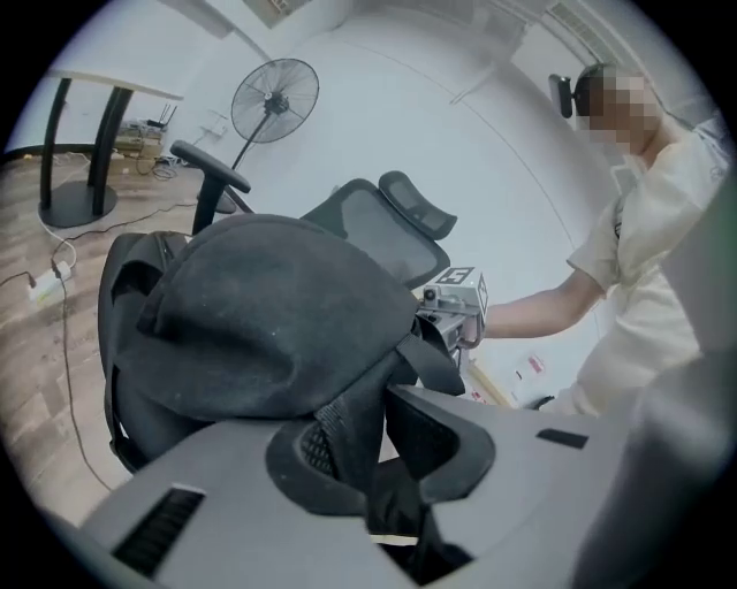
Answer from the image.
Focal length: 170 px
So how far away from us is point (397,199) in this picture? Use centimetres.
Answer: 63
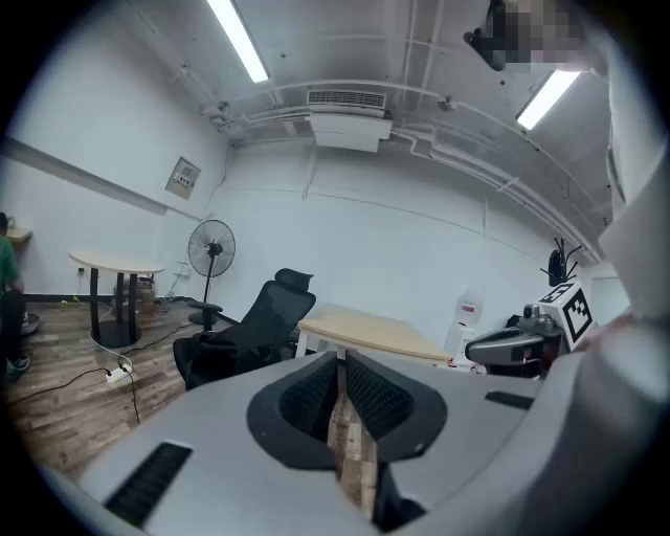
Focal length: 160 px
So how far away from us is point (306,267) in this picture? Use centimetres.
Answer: 201
